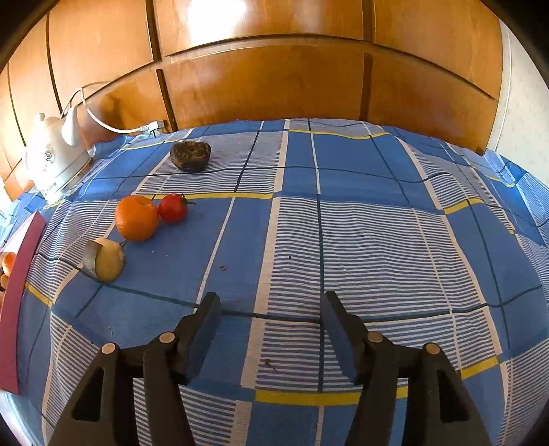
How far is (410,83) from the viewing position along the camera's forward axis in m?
0.249

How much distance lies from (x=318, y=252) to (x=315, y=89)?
0.322 m

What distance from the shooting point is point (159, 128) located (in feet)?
1.133

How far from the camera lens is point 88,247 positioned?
11.7 cm

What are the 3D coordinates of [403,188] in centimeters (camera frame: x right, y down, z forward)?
(14.0, -5.4, 18.7)

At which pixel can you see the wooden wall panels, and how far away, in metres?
(275, 79), 0.295 metres

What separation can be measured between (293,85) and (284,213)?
11.24 inches

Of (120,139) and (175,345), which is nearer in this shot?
(175,345)

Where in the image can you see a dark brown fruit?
(191,156)

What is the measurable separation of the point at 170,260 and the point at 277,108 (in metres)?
0.334

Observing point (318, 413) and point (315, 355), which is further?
point (315, 355)

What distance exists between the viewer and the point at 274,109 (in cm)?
34.0

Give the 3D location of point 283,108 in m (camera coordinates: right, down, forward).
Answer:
(0.024, -0.242, 0.338)

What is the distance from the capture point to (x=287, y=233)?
0.158 m

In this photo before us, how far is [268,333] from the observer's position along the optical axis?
0.109m

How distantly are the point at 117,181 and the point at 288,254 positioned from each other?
27.0 cm

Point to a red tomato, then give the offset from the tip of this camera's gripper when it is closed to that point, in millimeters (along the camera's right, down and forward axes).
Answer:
(173, 208), offset (-83, -63, 35)

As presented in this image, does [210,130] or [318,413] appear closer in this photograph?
[318,413]

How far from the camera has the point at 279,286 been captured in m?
0.129

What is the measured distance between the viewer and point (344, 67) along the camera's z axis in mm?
260
